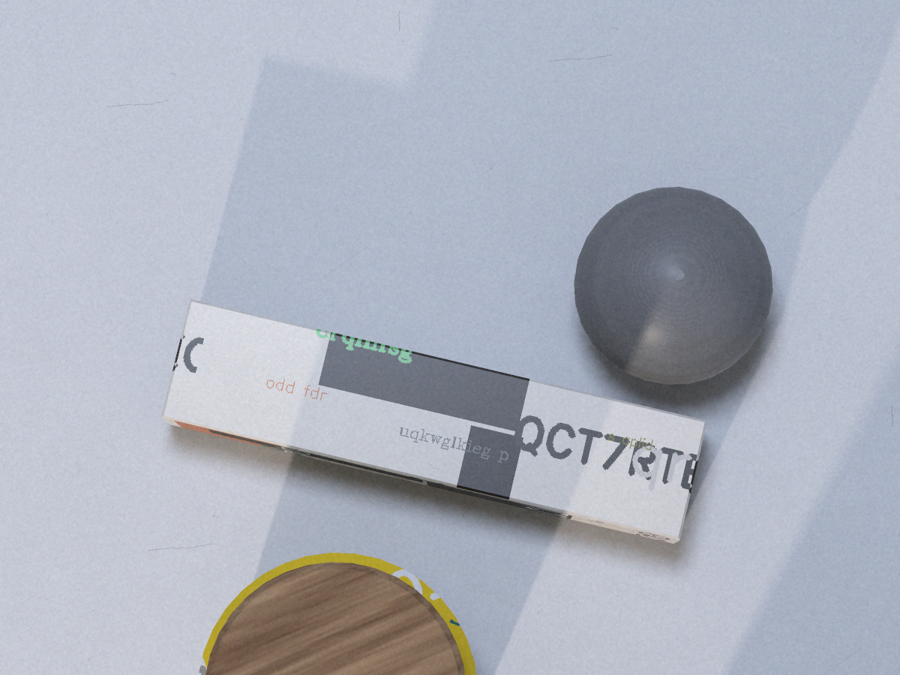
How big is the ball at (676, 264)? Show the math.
Actual size ≈ 6.6 cm
Edges: (657, 383), (689, 188)
Size in the image = sqrt((689 - 657)^2 + (383 - 188)^2) = 198 px
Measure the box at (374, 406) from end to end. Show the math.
Actual size ≈ 17.8 cm
Edges: (175, 360), (692, 482)
Size in the image = sqrt((692 - 175)^2 + (482 - 360)^2) = 531 px
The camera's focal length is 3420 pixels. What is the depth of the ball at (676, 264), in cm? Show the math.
Distance from the camera = focal length * actual size / size in the image = 3420 * 6.6 / 198 = 114.0 cm
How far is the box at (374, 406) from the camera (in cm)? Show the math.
Distance from the camera = focal length * actual size / size in the image = 3420 * 17.8 / 531 = 114.6 cm
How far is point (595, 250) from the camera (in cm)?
113.5
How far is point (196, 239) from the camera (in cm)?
118.6
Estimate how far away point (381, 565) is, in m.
1.05
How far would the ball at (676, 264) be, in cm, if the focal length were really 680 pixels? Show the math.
Distance from the camera = focal length * actual size / size in the image = 680 * 6.6 / 198 = 22.7 cm
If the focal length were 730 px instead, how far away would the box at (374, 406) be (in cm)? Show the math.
Distance from the camera = focal length * actual size / size in the image = 730 * 17.8 / 531 = 24.5 cm
